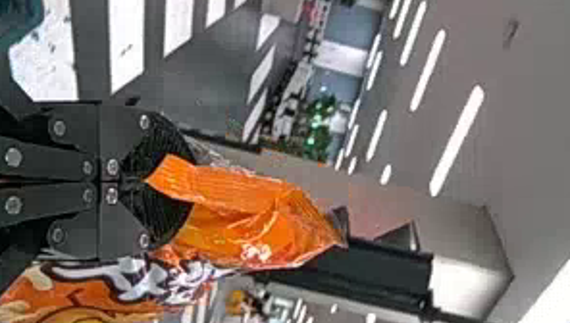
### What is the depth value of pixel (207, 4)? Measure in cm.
381.8 cm

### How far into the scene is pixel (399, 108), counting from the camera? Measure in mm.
7424 mm

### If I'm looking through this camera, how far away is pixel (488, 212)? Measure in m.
3.118 m

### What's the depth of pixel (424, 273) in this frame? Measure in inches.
71.3 in

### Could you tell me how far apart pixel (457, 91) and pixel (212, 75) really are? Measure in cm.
271.9 cm

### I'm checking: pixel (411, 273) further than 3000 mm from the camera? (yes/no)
No

